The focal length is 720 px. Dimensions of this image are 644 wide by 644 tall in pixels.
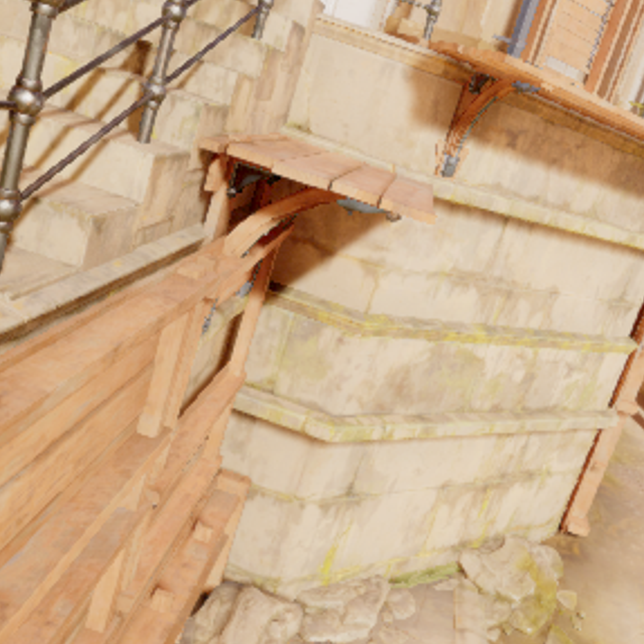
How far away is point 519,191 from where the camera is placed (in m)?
6.29

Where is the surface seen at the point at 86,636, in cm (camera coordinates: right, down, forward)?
(-120, 165, 413)

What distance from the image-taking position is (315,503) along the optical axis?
21.3 feet

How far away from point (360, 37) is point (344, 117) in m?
0.62

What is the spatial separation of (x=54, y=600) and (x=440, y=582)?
5.39m

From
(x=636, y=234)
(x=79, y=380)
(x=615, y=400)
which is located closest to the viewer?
(x=79, y=380)

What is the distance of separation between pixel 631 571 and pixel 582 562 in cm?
69

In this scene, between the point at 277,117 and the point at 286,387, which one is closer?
the point at 277,117

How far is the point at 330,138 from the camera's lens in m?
5.69

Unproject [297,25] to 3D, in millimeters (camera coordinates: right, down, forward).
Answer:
(-143, -2078, 4991)

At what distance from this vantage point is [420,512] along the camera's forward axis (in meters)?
7.33

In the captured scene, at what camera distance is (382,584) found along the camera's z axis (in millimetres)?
7285

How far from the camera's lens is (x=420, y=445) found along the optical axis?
22.7 ft

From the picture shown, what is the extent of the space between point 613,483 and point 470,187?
21.4ft

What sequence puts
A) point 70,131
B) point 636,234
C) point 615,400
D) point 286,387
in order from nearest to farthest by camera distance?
point 70,131 → point 286,387 → point 636,234 → point 615,400

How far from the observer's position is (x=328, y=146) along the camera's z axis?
5540mm

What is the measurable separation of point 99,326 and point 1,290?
0.34 meters

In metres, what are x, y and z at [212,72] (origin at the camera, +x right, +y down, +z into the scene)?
(-0.58, -1.40, 4.07)

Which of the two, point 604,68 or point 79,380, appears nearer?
point 79,380

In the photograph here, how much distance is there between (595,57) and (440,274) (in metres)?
4.89

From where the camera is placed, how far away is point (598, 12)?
8670 mm

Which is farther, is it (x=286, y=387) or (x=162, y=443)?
(x=286, y=387)

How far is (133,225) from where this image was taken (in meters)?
3.33
